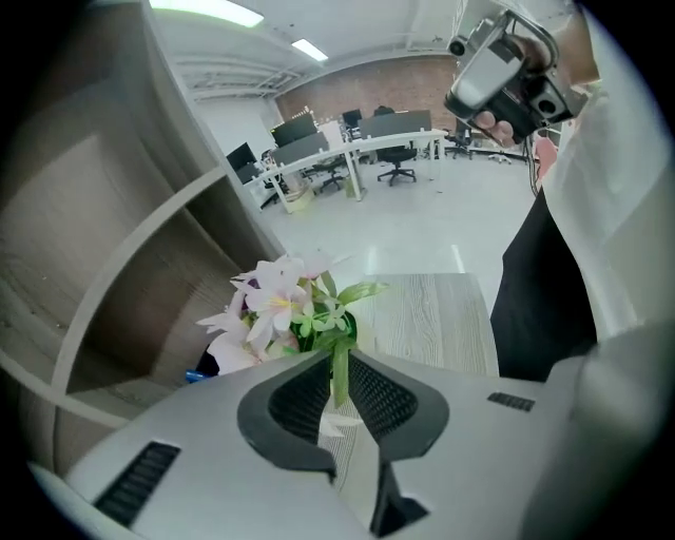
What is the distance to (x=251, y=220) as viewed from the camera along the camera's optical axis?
0.617ft

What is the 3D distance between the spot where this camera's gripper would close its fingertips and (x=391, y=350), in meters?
0.159

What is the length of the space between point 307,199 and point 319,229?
3.302 feet

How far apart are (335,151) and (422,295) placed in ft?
6.618

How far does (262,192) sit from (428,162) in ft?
11.343

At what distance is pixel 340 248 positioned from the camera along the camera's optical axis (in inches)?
64.23

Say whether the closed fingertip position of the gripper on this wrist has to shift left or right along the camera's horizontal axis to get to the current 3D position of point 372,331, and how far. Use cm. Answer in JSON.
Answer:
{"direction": "right", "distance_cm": 5.4}

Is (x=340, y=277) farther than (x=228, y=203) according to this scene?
Yes

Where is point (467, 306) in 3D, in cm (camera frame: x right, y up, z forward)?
(22.8, -6.1, 22.8)

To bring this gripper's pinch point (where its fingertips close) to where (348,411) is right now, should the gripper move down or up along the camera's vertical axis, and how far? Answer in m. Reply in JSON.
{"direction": "down", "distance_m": 0.150}

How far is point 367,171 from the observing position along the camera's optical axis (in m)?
2.822

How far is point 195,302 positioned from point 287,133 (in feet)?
7.842

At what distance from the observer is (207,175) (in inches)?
4.70

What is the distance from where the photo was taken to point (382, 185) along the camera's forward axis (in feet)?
7.484

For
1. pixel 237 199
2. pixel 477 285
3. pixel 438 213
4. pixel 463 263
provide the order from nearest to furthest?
1. pixel 237 199
2. pixel 477 285
3. pixel 463 263
4. pixel 438 213

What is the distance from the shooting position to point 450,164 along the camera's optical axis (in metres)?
2.219

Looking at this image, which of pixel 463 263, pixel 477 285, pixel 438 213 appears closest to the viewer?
pixel 477 285

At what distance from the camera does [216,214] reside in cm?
19.2

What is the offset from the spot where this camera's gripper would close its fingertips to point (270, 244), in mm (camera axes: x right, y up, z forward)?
(-103, 93, 107)

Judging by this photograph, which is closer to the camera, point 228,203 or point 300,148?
point 228,203

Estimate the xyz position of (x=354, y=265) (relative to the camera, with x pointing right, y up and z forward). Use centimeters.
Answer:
(16.4, 5.8, 143.3)

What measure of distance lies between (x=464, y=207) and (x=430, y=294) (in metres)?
1.917

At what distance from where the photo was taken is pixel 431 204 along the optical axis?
164.5cm

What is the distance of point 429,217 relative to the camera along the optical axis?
1516 mm

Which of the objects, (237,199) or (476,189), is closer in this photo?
(237,199)

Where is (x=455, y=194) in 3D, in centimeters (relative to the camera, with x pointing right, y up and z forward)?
(151.3, 98.8, 164.5)

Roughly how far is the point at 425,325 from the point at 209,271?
38.7 centimetres
